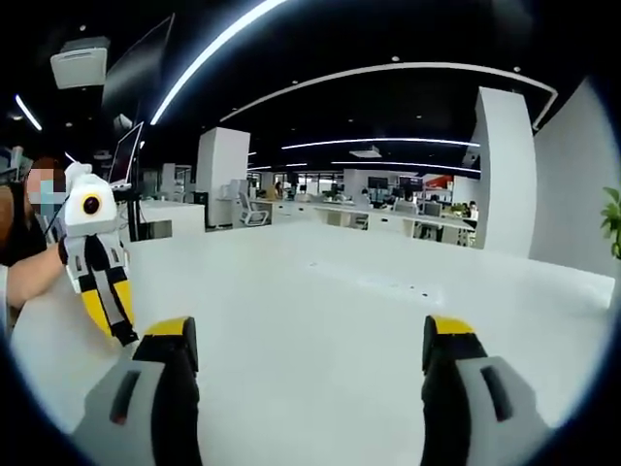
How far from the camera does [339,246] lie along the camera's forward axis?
2.014ft

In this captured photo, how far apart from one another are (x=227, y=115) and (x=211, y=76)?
1.37 m

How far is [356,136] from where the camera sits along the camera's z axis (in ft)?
12.68

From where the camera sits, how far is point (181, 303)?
221 millimetres

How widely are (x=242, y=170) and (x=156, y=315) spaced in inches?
192.76

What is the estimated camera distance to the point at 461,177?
3629 millimetres

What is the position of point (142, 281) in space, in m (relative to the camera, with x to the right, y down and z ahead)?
(-0.287, 0.084, 0.253)

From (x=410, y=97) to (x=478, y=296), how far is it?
122.05 inches

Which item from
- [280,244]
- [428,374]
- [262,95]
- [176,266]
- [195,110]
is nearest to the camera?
[428,374]

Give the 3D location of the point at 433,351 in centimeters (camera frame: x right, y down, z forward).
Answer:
(5.8, 5.7, 7.1)

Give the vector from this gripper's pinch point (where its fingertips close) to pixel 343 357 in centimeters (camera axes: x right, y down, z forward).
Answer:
(1.9, 6.0, 3.1)

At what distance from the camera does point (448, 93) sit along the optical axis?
178.0cm

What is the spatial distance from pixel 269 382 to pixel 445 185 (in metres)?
4.85

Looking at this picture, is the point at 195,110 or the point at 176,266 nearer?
the point at 176,266

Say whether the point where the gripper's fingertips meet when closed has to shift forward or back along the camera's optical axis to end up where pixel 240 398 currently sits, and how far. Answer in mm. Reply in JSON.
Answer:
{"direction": "back", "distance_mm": 24}

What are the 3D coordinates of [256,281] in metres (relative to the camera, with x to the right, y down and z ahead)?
(-0.089, 0.082, 0.324)

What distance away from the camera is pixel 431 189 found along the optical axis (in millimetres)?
3891

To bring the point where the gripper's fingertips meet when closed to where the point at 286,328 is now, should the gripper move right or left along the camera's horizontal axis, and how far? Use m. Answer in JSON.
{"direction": "left", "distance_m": 0.037}

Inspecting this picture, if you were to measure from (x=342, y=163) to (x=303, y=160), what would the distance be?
0.86 metres

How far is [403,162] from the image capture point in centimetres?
380.2

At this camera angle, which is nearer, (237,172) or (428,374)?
(428,374)

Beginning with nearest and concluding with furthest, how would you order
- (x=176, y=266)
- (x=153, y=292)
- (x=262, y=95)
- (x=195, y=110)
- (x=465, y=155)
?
1. (x=153, y=292)
2. (x=176, y=266)
3. (x=262, y=95)
4. (x=195, y=110)
5. (x=465, y=155)

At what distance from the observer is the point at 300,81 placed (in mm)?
2308

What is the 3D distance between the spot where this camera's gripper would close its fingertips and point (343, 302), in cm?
15.1

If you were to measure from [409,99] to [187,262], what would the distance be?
3293mm

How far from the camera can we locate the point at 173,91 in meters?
2.02
